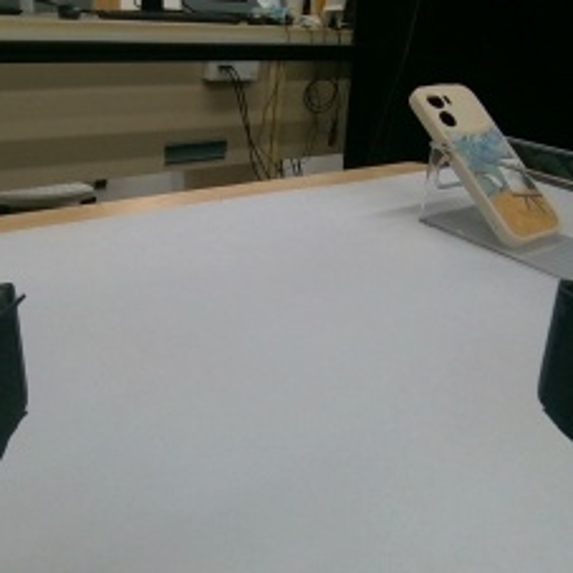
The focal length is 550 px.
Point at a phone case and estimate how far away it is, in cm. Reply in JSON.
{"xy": [513, 205], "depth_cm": 46.1}
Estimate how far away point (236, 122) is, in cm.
171.8
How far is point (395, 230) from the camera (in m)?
0.488
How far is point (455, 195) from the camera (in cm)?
49.4
